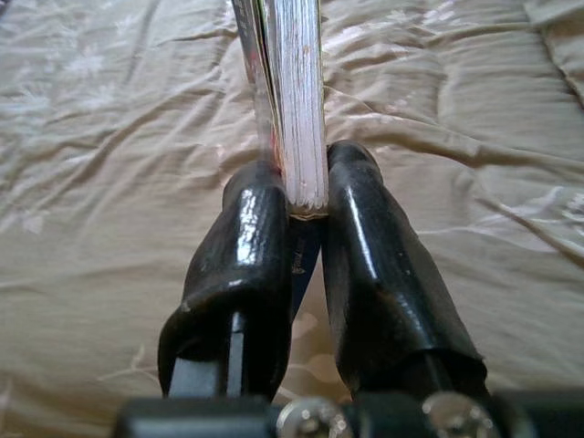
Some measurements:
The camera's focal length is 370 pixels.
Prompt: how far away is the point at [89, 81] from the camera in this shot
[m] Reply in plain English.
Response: The depth of the point at [89, 81] is 0.563 m.

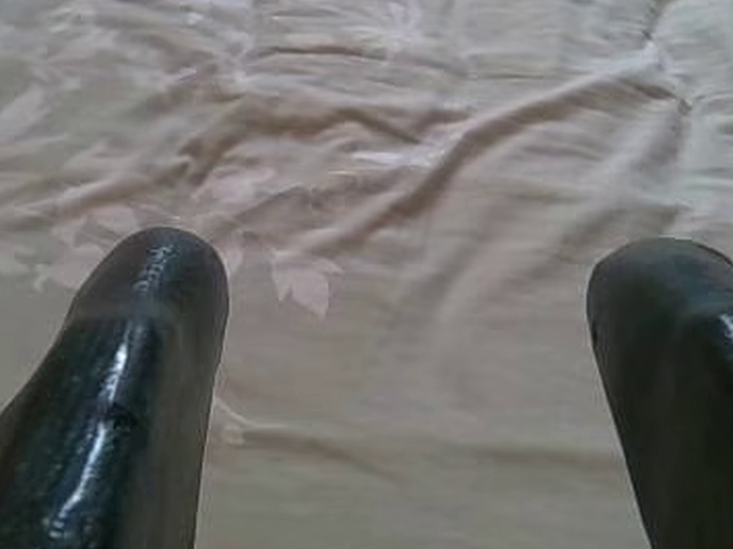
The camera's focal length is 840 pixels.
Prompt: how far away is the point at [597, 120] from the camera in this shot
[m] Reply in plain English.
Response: The depth of the point at [597, 120] is 0.502 m.

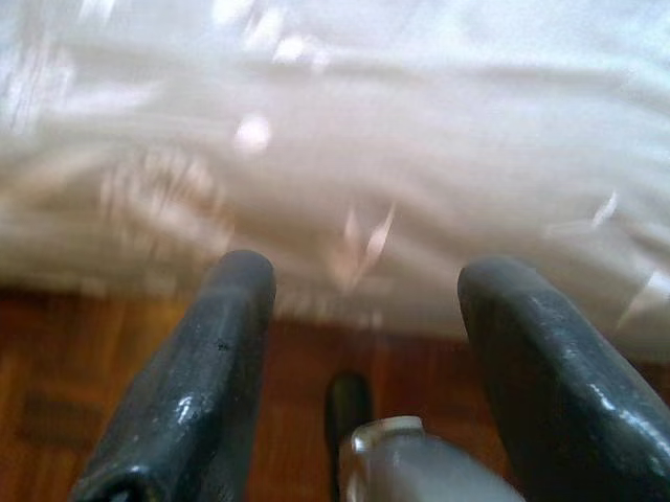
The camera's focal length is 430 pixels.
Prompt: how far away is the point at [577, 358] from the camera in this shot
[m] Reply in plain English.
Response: The depth of the point at [577, 358] is 0.062 m.

